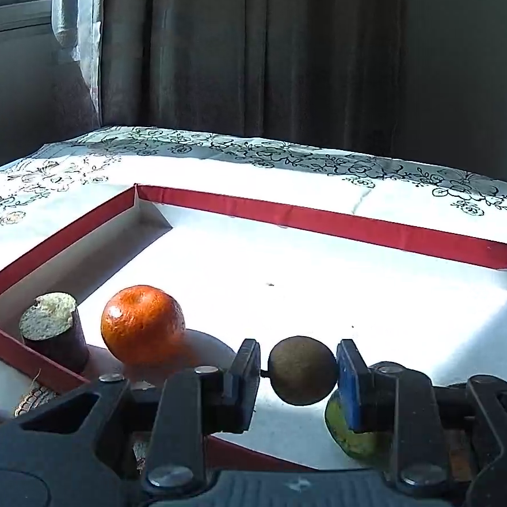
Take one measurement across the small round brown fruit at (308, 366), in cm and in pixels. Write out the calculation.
True span ≈ 2.1 cm
Opposite edges: (271, 385), (333, 355)
Apparent span = √((333 - 271)² + (385 - 355)²) = 69 px
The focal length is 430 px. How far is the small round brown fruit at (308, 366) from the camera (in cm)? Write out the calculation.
Depth = focal length · true span / apparent span = 430 · 2.1 / 69 = 13.1 cm
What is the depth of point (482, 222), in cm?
39.9
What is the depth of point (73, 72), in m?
0.69
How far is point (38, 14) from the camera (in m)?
0.67
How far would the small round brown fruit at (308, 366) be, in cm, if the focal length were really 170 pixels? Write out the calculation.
Depth = focal length · true span / apparent span = 170 · 2.1 / 69 = 5.2 cm
